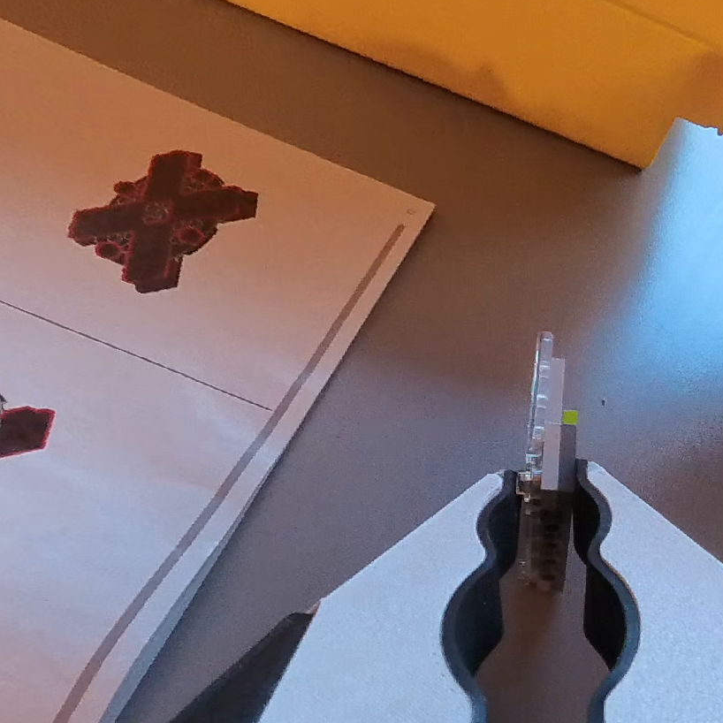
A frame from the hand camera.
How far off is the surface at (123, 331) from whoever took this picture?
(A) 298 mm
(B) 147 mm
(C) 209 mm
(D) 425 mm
C
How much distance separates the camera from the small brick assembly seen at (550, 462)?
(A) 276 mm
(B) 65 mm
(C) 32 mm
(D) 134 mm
D
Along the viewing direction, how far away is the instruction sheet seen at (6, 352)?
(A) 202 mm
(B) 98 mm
A
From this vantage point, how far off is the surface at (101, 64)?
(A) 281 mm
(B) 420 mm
A
